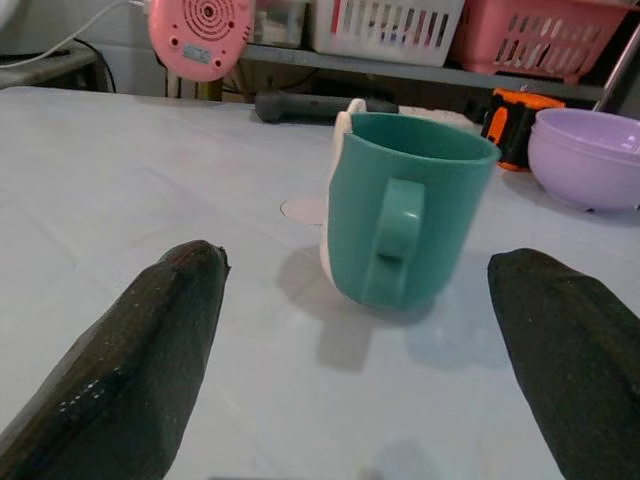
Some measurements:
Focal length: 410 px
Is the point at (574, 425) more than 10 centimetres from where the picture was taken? No.
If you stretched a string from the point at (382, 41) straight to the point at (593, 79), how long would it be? 39.3 centimetres.
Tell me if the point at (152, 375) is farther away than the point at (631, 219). No.
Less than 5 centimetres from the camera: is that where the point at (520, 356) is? No.
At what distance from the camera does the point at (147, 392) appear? 6.2 centimetres.
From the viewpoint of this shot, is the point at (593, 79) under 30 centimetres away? No.
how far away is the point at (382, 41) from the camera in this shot 61.3 centimetres.
